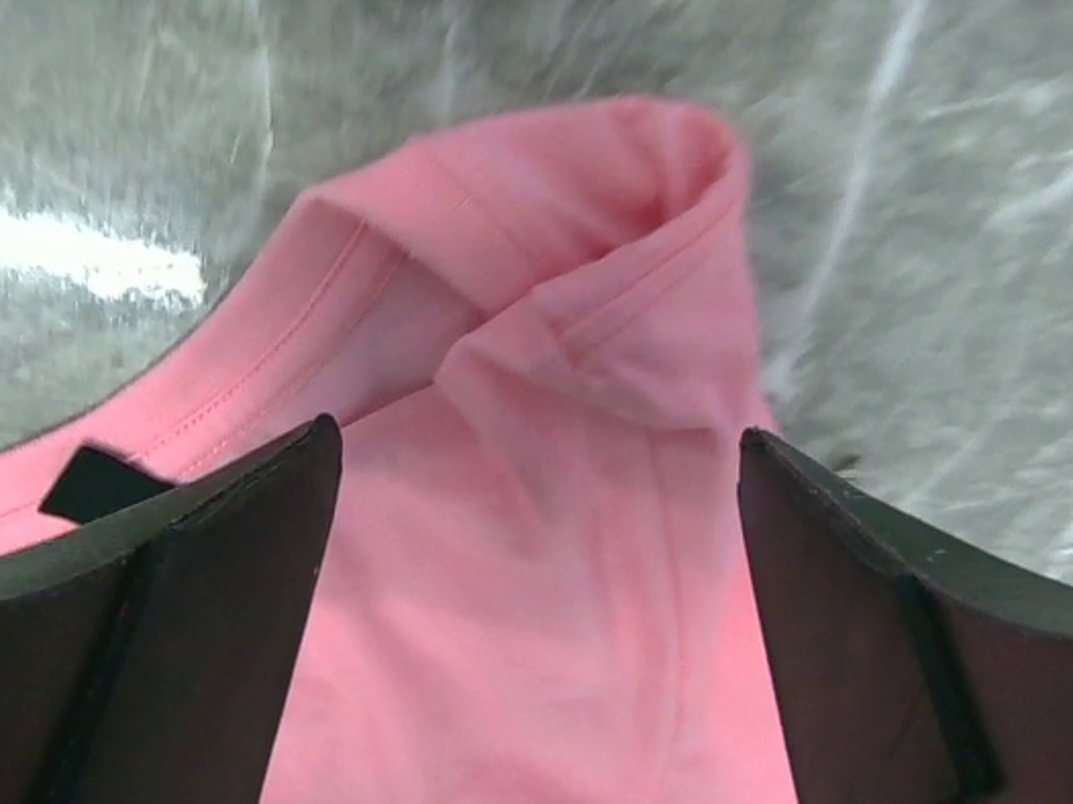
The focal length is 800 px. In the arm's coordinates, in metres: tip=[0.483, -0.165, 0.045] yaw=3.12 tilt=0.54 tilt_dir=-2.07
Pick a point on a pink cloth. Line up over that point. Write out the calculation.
Pink cloth: at (515, 303)
Where the gripper would land: (511, 387)
Offset right in the image ≈ 0.001 m
Offset up in the image ≈ 0.020 m
Image right, in the arm's axes = (cos(yaw), sin(yaw)) = (cos(3.12), sin(3.12)) = (-1.000, 0.022)
Image up, in the arm's axes = (-sin(yaw), cos(yaw)) = (-0.022, -1.000)
Move = offset right * image right + offset up * image up = 0.001 * (-1.000, 0.022) + 0.020 * (-0.022, -1.000) = (-0.001, -0.020) m
Goal = tip + move = (0.483, -0.165) + (-0.001, -0.020) = (0.482, -0.185) m
Distance to move = sqrt((-0.001)^2 + (-0.020)^2) = 0.02002 m
Lined up before the move (within 0.02 m)? 0.02002 >= 0.02, so no
